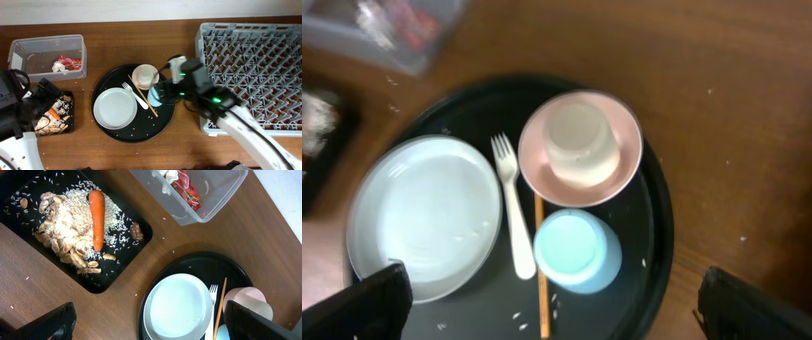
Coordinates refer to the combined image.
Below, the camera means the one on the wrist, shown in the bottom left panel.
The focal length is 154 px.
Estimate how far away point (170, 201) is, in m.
0.346
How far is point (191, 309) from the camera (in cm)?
40.3
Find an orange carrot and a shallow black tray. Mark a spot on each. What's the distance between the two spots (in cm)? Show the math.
Orange carrot: at (96, 217), depth ≈ 31.7 cm
Shallow black tray: at (141, 231), depth ≈ 34.9 cm
Difference in the image plane ≈ 9.4 cm
Depth difference = 34.9 − 31.7 = 3.2 cm
Straight-line distance = √(difference in the image plane² + depth difference²) = √(9.4² + 3.2²) = 9.9 cm
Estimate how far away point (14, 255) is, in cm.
29.5
